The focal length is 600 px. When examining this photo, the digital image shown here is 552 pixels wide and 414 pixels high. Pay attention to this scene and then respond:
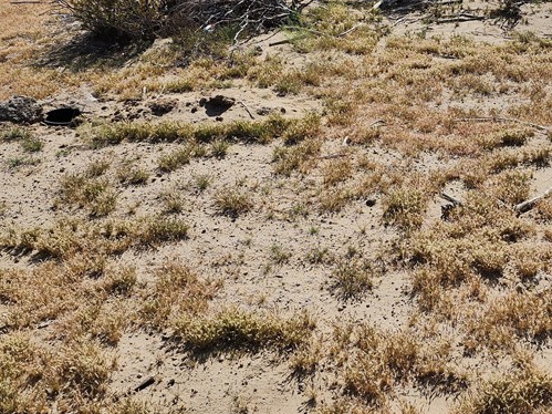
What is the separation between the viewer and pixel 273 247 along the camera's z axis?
172 inches

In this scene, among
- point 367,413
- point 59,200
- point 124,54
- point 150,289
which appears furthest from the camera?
point 124,54

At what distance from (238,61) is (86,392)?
5144 millimetres

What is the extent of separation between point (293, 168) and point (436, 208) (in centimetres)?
133

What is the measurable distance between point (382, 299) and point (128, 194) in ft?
7.94

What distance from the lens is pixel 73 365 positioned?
3.57m

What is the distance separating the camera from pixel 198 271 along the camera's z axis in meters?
4.25

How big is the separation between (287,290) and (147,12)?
6.17 metres

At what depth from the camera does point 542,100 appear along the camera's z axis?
5987 millimetres

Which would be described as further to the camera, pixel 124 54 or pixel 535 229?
pixel 124 54

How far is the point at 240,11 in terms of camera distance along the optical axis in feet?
29.9

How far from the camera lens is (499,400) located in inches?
121

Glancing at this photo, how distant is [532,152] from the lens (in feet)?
16.6

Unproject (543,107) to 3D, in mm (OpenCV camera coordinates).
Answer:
(2749, -1005, 5816)

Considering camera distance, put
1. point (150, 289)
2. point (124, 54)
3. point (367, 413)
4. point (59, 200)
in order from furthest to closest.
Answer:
1. point (124, 54)
2. point (59, 200)
3. point (150, 289)
4. point (367, 413)

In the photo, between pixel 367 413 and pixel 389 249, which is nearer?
pixel 367 413

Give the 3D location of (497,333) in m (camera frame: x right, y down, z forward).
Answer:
(1.28, 0.72, 3.46)

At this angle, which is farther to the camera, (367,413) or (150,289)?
(150,289)

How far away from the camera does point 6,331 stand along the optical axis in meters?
3.95

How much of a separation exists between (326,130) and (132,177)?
1.87m

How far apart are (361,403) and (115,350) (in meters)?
1.46

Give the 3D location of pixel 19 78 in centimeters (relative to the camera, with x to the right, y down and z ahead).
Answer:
(-323, -166, 782)

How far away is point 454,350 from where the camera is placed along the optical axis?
3.43 metres
